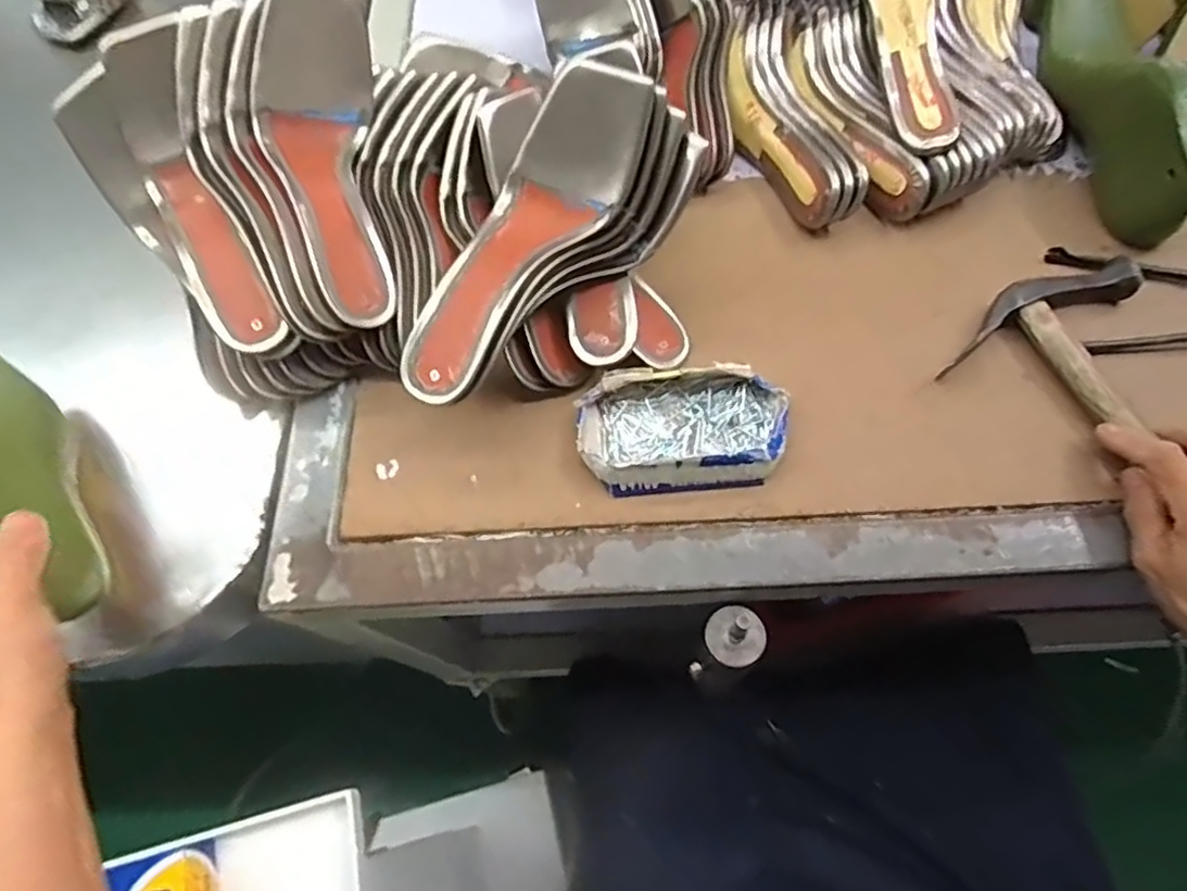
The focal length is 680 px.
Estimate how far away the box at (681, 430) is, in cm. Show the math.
Edges: (576, 436), (788, 423)
Physical size ≈ 14.0 cm
Apparent size = √((788 − 576)² + (436 − 423)²) = 212 px
Distance = focal length × physical size ÷ apparent size = 680 × 14.0 ÷ 212 = 44.9 cm
